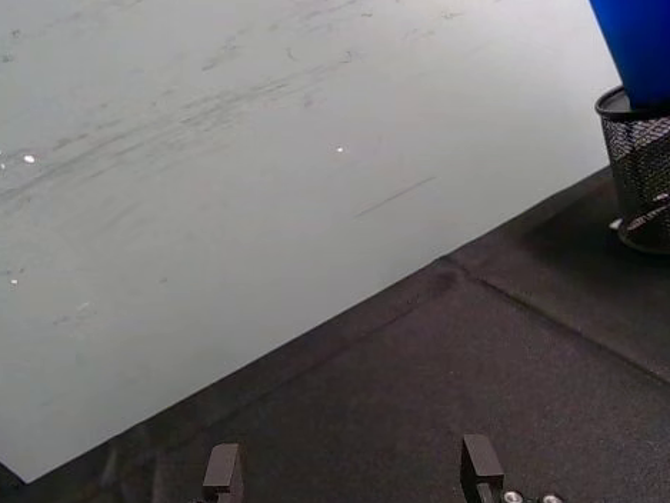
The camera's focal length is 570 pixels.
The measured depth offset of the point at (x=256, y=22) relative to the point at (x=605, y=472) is 14.2 inches.
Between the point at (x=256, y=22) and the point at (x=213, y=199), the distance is 8.1 inches.
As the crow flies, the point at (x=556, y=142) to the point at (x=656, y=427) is 23.7 inches.
